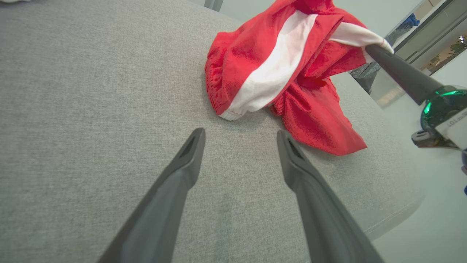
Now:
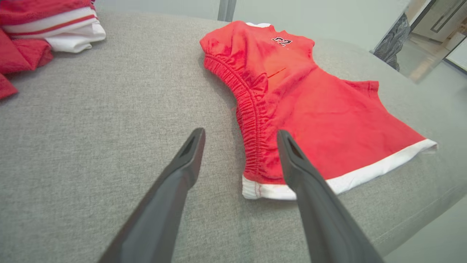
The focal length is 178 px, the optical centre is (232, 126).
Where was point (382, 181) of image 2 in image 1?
hidden
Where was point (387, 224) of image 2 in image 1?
hidden
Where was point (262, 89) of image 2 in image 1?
moved
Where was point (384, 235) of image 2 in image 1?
hidden
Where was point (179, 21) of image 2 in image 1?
out of view
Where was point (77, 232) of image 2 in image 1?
out of view
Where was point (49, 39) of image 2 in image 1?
out of view
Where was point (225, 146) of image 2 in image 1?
[166, 140]
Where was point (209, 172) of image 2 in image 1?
[137, 168]
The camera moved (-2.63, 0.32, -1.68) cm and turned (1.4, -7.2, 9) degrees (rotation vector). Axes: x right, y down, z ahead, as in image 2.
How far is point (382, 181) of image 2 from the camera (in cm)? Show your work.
Same point in image 1: hidden, so can't triangulate
Depth by eye ≈ 20.1 cm
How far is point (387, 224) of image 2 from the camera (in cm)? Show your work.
Same point in image 1: hidden, so can't triangulate
Depth by eye ≈ 18.4 cm
